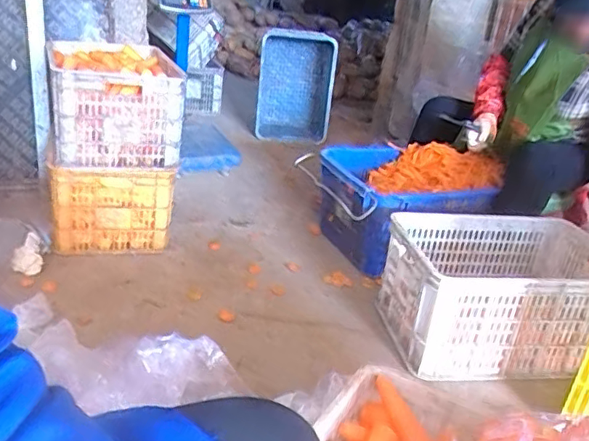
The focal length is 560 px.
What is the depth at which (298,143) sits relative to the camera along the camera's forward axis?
288.9 centimetres

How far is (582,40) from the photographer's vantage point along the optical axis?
5.531 feet

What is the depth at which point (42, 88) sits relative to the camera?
1854 mm

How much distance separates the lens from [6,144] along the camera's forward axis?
6.520 ft

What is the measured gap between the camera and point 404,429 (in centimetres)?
83.8

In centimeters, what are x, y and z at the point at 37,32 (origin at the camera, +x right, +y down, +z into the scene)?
(-85.9, -62.9, 185.0)

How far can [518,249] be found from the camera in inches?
63.05

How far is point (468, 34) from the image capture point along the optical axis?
2418 millimetres

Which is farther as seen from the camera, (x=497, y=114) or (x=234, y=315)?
(x=497, y=114)

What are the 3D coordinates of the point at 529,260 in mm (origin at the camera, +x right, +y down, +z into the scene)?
(678, 114, 1616)

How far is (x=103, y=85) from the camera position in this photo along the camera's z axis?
151.4 cm

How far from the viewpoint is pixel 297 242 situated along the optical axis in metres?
1.894

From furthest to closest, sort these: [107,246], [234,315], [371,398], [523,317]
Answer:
1. [107,246]
2. [234,315]
3. [523,317]
4. [371,398]

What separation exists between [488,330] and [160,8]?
2135 mm

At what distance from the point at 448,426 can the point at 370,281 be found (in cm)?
84.7

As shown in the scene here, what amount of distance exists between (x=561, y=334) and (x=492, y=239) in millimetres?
348

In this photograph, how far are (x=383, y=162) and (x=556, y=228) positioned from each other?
621 mm

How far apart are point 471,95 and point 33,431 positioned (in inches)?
78.50

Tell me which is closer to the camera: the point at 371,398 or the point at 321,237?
the point at 371,398

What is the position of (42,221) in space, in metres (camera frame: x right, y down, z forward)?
(-0.908, 0.004, 1.996)

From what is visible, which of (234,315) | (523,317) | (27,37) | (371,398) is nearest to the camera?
(371,398)

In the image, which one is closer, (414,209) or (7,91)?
(414,209)

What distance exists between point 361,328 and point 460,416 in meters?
0.633
